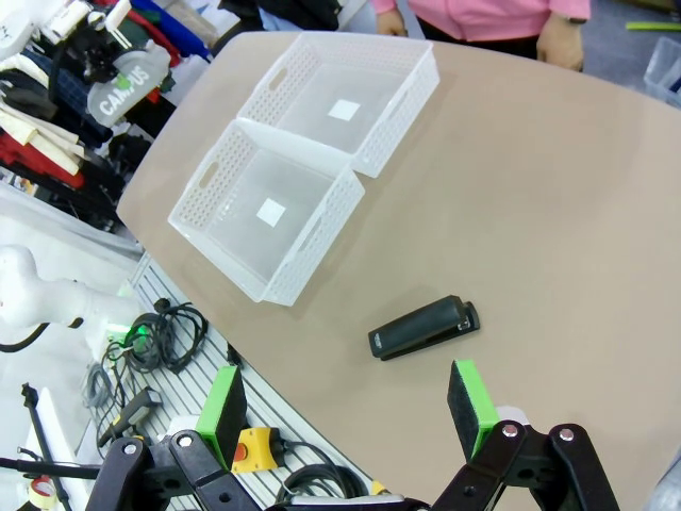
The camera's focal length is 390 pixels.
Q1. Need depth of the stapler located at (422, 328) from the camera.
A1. 38.3 cm

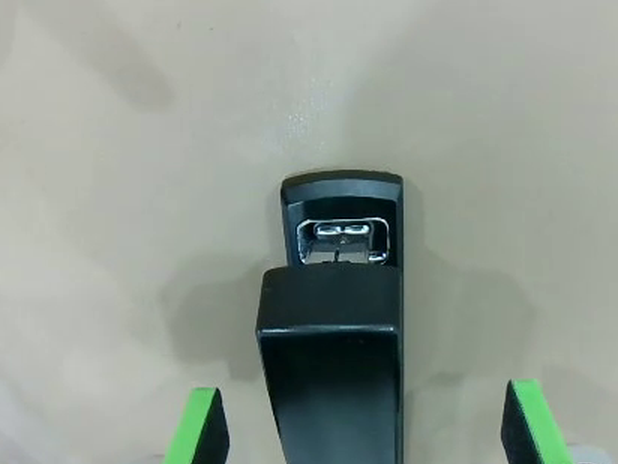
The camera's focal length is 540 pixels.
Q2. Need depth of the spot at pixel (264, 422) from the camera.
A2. 18.3 cm

